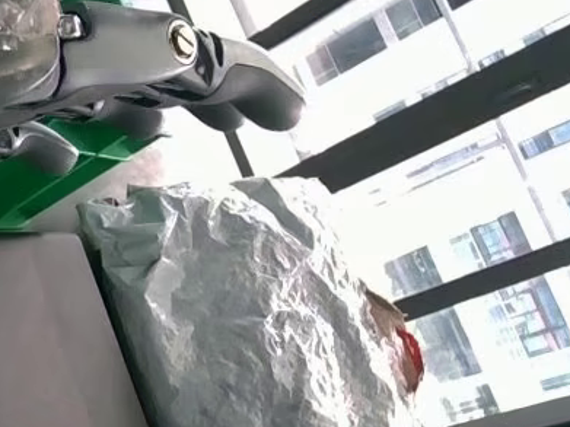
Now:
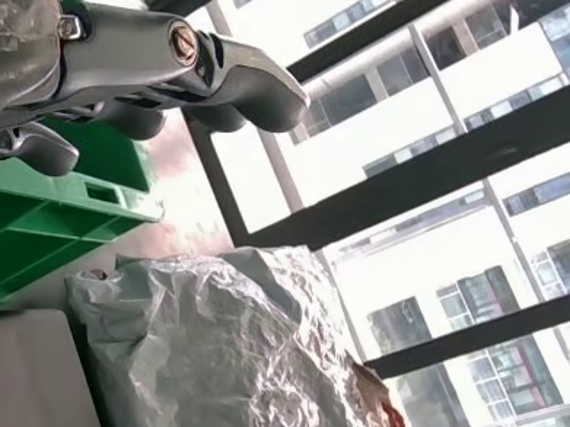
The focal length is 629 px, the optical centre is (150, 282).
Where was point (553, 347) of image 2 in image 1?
[567, 291]
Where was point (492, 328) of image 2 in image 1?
[503, 270]
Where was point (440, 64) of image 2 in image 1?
[453, 4]
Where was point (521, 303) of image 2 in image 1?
[533, 246]
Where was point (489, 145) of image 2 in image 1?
[501, 83]
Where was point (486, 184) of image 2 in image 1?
[499, 127]
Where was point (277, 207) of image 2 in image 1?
[284, 152]
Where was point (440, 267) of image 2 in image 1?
[453, 215]
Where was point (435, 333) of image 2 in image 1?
[446, 278]
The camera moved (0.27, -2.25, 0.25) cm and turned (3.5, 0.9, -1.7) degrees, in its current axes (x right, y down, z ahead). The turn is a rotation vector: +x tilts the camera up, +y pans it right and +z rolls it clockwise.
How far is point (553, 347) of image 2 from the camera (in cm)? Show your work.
In image 1: (567, 291)
Lens distortion: small
Corrected for the turn = (567, 291) rotated by (-3.5, -0.9, 1.7) degrees = (553, 341)
Parallax in y = 341 - 347 = -6 px, too small to triangulate
Depth by eye ≈ 237.2 cm
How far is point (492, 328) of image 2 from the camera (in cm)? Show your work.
In image 1: (503, 270)
Lens distortion: small
Corrected for the turn = (503, 270) rotated by (-3.5, -0.9, 1.7) degrees = (490, 319)
Parallax in y = 319 - 328 = -9 px, too small to triangulate
Depth by eye ≈ 247.4 cm
